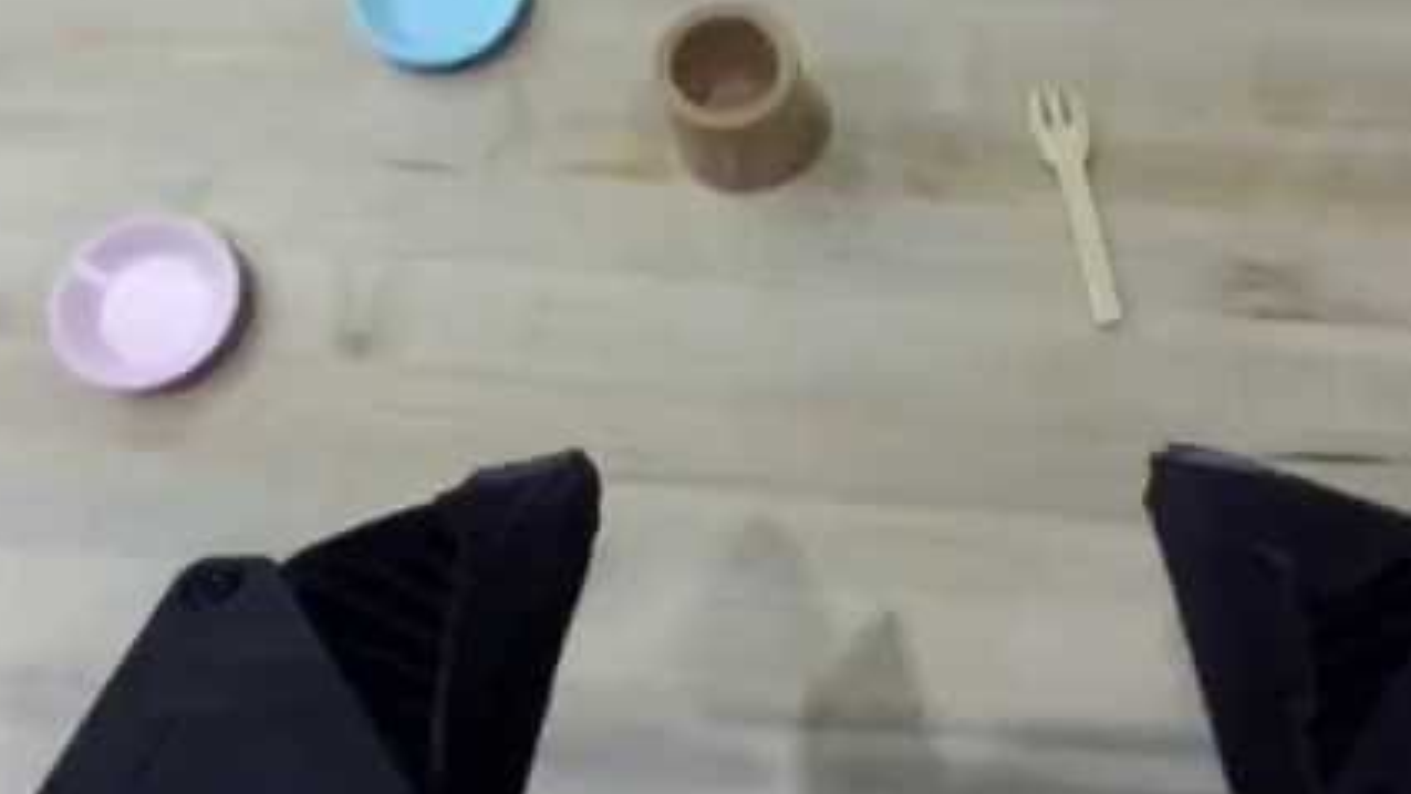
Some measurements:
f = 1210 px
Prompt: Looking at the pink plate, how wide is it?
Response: 8.5 centimetres

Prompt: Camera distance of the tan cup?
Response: 51.2 centimetres

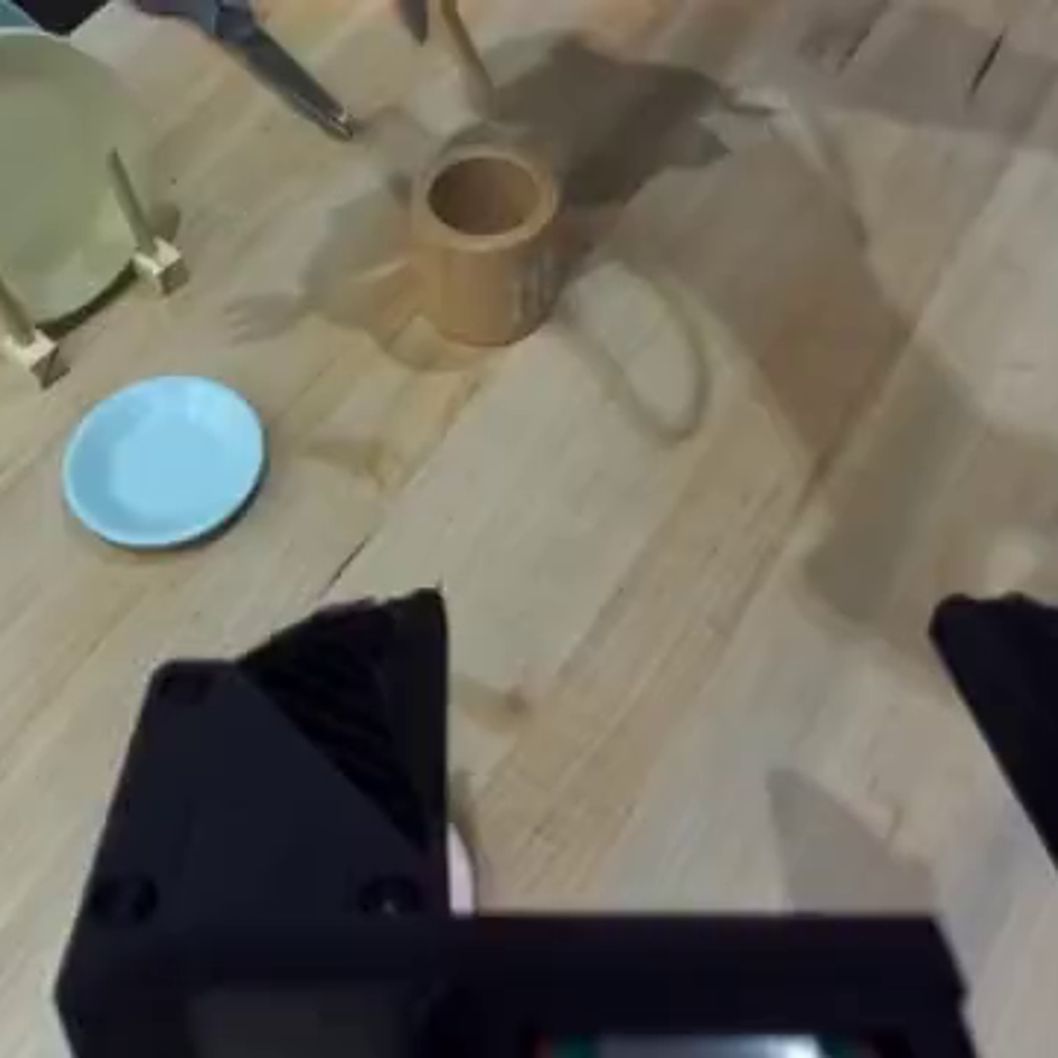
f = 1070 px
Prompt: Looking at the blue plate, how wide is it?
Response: 8.1 centimetres

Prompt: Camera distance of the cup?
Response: 40.7 centimetres

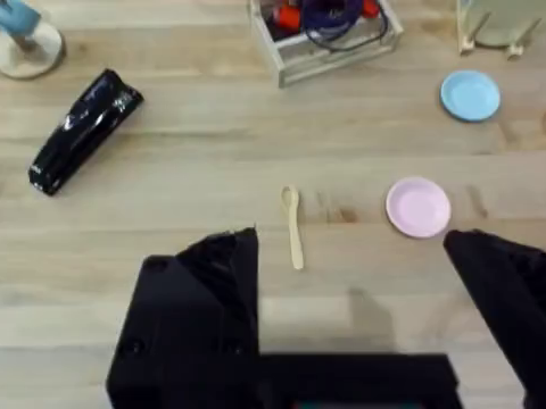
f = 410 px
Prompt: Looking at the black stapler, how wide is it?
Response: 5.7 centimetres

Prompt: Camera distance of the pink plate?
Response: 52.3 centimetres

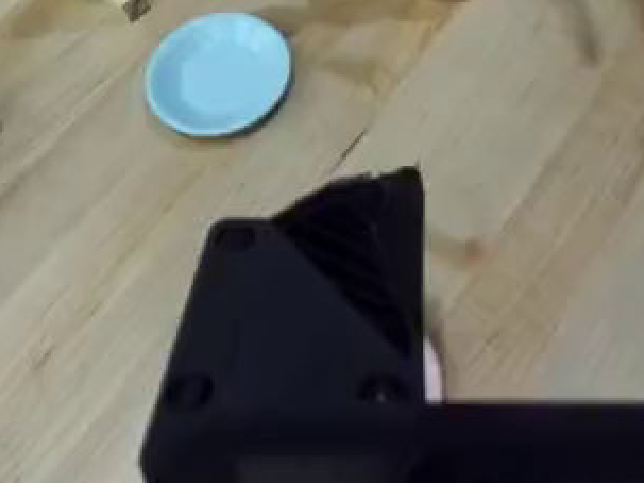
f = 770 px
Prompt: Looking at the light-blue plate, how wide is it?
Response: 8.1 centimetres

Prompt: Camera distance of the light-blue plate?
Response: 43.0 centimetres

